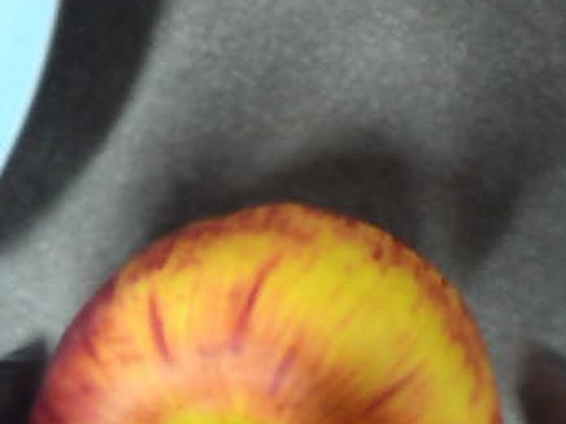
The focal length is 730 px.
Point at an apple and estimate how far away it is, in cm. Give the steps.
Location: (276, 382)
Edges: (35, 406), (498, 406)
Apparent span = 498 − 35 = 463 px
Actual span ≈ 6.1 cm
Distance = focal length × actual span ÷ apparent span = 730 × 6.1 ÷ 463 = 9.6 cm
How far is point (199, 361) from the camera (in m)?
0.091
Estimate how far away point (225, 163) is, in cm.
14.9
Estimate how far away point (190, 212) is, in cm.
15.0
